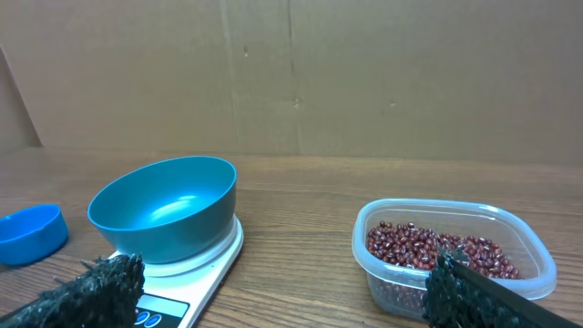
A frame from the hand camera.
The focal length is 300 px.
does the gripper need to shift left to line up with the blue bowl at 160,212 yes
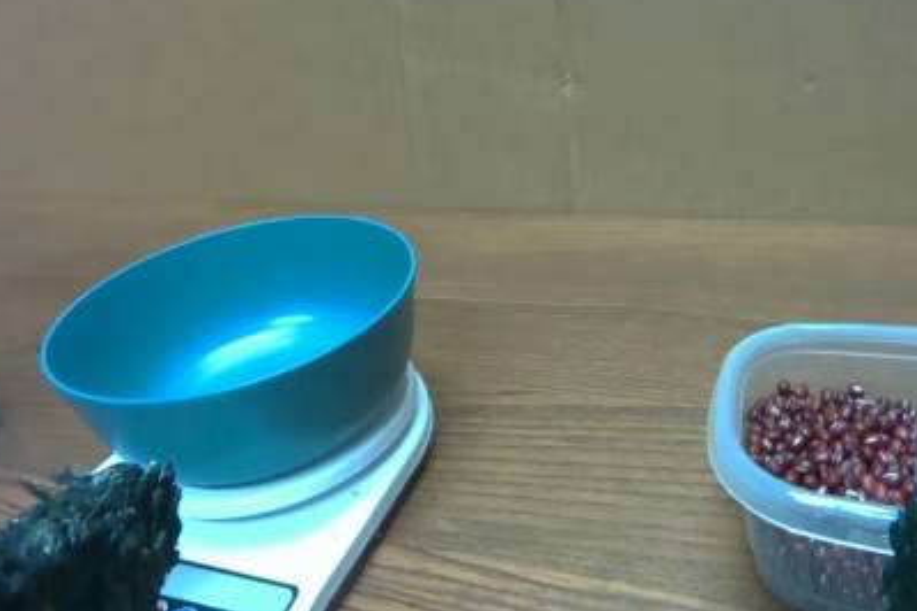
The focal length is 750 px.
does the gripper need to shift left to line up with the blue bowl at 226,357 yes
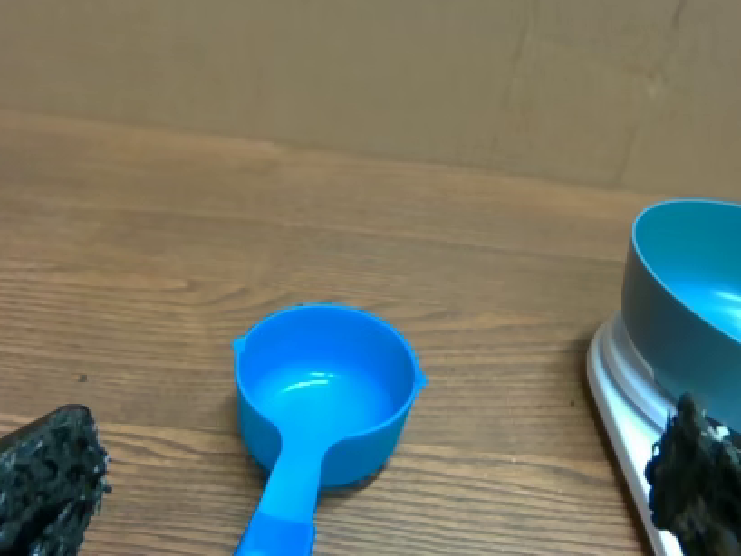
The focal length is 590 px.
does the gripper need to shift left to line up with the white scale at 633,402 no
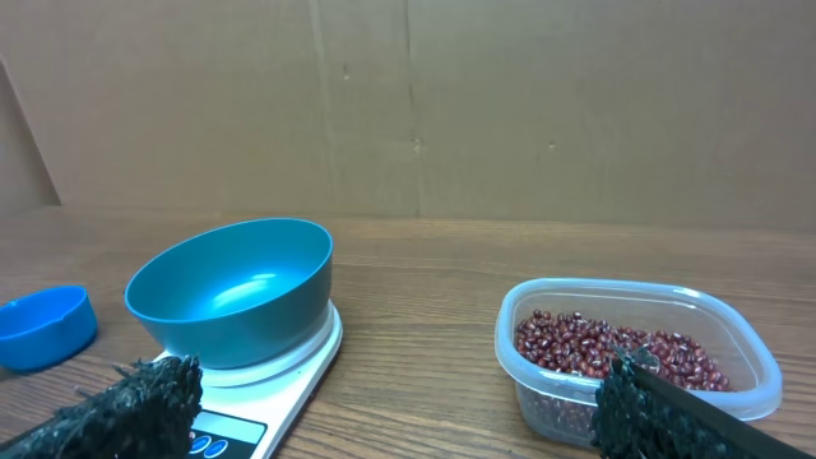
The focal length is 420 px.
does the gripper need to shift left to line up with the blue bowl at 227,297 yes
